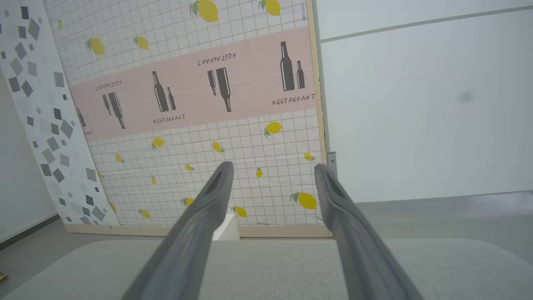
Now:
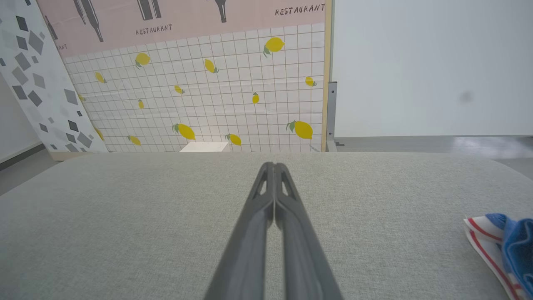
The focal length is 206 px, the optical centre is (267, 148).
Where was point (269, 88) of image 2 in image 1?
[271, 163]
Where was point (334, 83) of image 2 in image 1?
[333, 153]
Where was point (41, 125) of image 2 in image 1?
[60, 199]
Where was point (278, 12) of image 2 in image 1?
[275, 102]
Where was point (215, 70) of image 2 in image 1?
[222, 150]
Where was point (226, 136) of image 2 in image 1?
[232, 208]
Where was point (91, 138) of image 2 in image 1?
[105, 212]
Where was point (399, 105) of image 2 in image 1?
[401, 170]
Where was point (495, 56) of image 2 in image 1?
[485, 120]
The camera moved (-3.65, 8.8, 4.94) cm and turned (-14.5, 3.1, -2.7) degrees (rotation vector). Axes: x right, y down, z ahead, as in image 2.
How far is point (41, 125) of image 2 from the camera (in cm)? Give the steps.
Same point in image 1: (60, 199)
Lens distortion: too large to triangulate
Depth ≈ 124.2 cm
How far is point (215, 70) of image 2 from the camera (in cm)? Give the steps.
Same point in image 1: (222, 150)
Lens distortion: small
Corrected for the turn = (222, 150) rotated by (14.5, -3.1, 2.7) degrees = (210, 94)
Parallax in y = 94 - 70 = 24 px
Pixels from centre = 94 - 148 = -54 px
Depth = (focal length × move down - pixels from centre × move ahead) / parallax = (206 × 8.8 - (-54) × 4.94) / 24 = (1812.8 - (-266.76)) / 24 = 2079.56 / 24 = 86.6 cm
